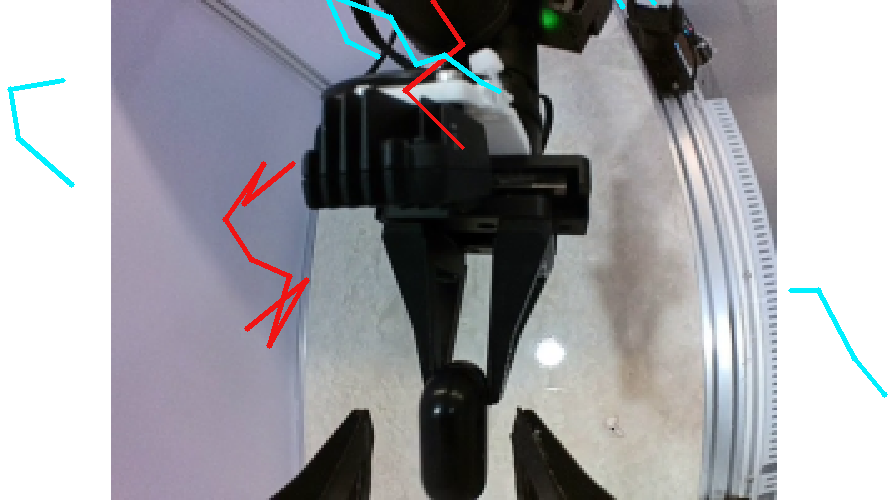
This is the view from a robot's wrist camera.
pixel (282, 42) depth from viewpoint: 28.1 inches
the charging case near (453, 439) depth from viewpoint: 4.8 inches
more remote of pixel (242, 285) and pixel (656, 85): Pixel (242, 285)
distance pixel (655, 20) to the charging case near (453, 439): 22.0 inches
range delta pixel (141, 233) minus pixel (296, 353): -10.1 inches
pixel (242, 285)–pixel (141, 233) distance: 8.9 inches
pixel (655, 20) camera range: 14.7 inches
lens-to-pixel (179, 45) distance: 19.5 inches
